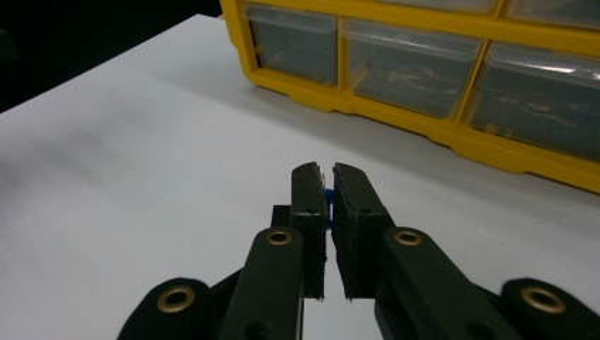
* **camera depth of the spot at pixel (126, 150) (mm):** 340
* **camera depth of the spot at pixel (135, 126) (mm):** 371
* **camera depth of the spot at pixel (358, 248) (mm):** 76
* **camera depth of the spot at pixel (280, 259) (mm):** 63
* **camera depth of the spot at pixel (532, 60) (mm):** 207
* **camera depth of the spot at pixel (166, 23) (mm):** 1287
